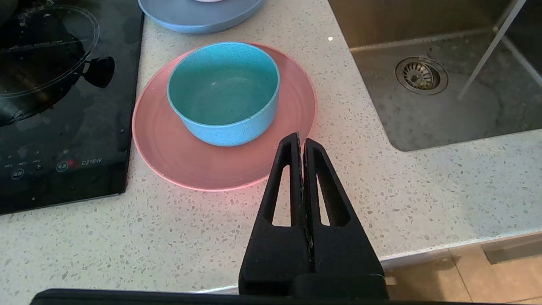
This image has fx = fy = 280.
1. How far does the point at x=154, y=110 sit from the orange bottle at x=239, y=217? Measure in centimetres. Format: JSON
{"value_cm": null}
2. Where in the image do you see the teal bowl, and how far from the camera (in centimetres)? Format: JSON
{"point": [223, 91], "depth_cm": 34}
